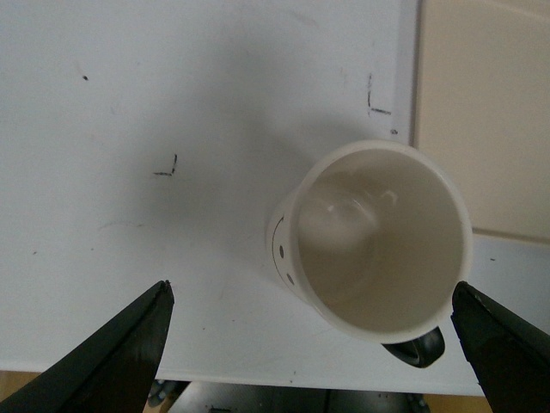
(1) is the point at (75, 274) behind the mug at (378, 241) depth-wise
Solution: no
